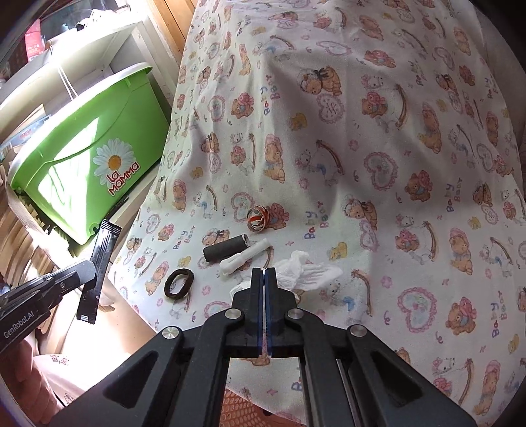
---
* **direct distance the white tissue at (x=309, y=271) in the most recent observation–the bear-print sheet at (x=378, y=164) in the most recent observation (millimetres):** 116
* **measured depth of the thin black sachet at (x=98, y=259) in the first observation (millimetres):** 136
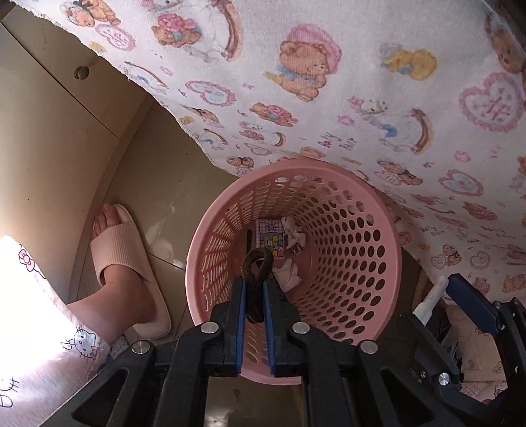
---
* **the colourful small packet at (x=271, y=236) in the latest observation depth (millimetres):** 394
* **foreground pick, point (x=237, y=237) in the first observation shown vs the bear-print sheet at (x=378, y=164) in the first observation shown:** bear-print sheet at (x=378, y=164) in the first observation shown
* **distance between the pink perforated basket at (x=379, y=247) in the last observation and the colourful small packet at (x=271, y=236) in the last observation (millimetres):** 195
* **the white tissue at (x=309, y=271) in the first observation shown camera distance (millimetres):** 156
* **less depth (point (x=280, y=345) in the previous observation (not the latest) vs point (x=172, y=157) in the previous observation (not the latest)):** point (x=280, y=345) in the previous observation (not the latest)
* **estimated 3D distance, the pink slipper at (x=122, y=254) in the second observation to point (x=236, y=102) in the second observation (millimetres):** 317
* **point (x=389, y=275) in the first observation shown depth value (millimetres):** 131
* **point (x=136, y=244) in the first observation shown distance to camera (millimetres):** 283
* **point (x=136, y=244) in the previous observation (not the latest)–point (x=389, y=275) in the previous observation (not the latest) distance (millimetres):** 342
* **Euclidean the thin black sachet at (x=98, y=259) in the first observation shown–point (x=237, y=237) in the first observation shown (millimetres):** 140
